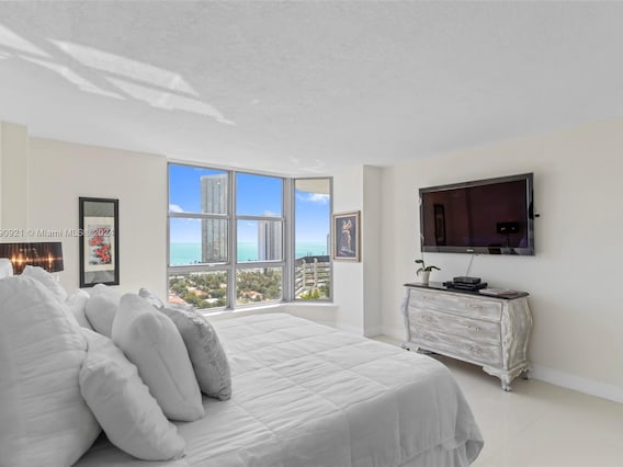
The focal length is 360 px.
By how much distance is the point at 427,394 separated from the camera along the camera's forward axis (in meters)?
1.77

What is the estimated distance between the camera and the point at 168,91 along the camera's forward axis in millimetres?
2534

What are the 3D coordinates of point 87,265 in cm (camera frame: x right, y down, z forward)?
(-234, 34, 391)

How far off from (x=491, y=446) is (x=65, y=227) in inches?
166

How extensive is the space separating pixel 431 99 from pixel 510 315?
80.7 inches

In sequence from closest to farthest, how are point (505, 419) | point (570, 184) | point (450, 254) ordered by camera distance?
1. point (505, 419)
2. point (570, 184)
3. point (450, 254)

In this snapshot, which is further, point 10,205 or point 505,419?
point 10,205

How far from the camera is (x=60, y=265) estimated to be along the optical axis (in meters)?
2.82

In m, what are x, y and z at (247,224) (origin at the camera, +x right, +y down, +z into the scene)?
(-0.93, -0.14, 5.39)

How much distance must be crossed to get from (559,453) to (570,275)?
1638 mm

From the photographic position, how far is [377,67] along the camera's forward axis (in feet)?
7.07

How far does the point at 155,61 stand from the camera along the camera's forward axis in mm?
2117

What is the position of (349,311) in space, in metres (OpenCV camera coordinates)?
(0.54, 1.11, 5.17)

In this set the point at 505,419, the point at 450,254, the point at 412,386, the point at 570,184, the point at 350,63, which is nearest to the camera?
the point at 412,386

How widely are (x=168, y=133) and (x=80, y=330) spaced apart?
2.57 meters

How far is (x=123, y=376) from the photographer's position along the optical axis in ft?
3.93

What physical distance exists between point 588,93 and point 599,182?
980 mm

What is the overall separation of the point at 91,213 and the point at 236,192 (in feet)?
6.08

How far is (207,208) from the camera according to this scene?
5052mm

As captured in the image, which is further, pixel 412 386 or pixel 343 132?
pixel 343 132

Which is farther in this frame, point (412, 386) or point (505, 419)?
point (505, 419)

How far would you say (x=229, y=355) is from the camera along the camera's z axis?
2.17 meters

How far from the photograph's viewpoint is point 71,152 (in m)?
3.83
